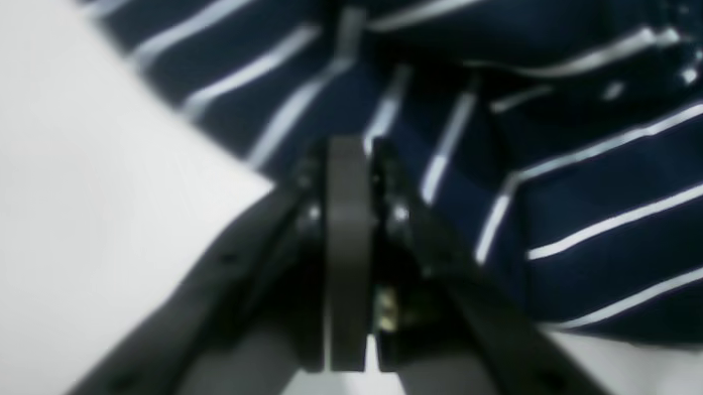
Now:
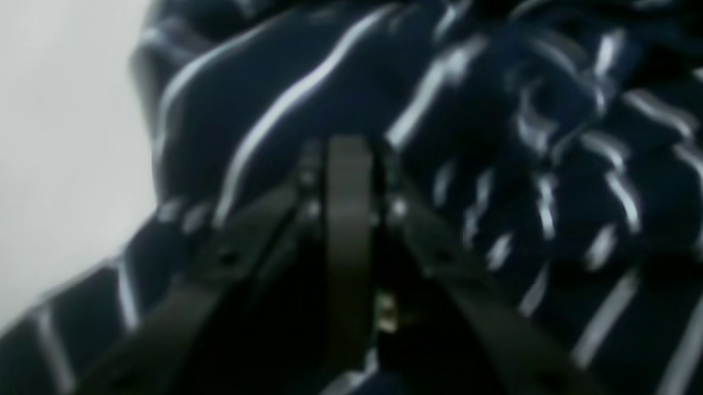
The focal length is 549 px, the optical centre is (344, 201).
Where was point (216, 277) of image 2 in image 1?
on the gripper
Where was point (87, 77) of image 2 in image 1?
out of view
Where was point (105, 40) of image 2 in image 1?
out of view
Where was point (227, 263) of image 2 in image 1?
on the gripper
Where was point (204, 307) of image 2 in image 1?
on the gripper
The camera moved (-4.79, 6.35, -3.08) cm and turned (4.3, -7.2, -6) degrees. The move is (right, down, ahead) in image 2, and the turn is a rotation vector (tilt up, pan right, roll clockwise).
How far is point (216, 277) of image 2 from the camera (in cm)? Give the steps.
Same point in image 1: it moves with the camera, so can't triangulate
Depth ≈ 8.1 cm
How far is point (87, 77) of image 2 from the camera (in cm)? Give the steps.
Same point in image 1: out of view, so can't triangulate
Depth ≈ 20.4 cm
